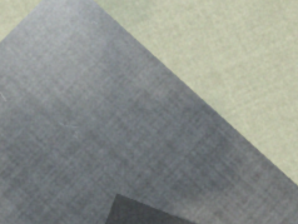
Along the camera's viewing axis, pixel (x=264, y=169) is 291 mm out.
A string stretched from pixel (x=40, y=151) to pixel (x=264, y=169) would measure 126 mm.
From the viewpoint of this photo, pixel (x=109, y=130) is 290 mm away.
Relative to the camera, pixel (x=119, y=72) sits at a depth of 295 mm.
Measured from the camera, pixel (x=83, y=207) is 284 mm away.
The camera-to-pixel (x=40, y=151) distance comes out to 287 mm.
